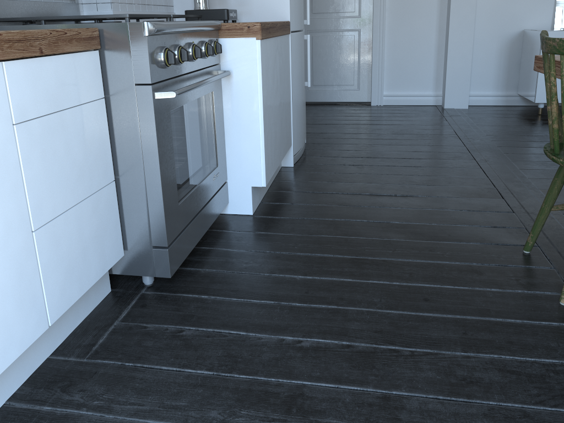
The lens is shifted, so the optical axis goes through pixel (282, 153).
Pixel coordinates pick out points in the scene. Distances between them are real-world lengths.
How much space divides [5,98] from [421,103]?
4.41 metres

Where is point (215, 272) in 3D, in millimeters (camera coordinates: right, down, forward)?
(-243, 436, 1774)

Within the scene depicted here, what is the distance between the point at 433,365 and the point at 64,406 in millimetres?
929

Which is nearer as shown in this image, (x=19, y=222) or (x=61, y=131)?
(x=19, y=222)

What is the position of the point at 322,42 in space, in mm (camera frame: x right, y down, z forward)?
(421, -1161, 5046)

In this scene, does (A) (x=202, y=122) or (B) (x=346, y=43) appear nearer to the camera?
(A) (x=202, y=122)

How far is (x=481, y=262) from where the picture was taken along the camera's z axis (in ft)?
5.89

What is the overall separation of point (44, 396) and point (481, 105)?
4.62 meters

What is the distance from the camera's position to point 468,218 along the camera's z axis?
2.18m

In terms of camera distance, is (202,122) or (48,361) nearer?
(48,361)

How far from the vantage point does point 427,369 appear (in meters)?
1.26

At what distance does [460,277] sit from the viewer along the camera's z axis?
1.69 meters

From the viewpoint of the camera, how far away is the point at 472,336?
4.54 ft

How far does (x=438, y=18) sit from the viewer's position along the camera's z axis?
474 centimetres

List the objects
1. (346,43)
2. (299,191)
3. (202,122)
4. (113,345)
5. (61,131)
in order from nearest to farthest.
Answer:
(61,131)
(113,345)
(202,122)
(299,191)
(346,43)

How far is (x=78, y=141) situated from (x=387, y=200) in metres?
1.56

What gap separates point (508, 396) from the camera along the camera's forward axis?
1.16 metres

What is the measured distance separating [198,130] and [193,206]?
294 mm

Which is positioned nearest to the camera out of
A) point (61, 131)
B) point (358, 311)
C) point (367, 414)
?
point (367, 414)

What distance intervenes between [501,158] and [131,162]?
2405 mm

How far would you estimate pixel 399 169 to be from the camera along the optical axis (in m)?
2.91

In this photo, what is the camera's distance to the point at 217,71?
81.9 inches

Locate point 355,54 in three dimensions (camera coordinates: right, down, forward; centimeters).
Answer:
(76, -103, 503)
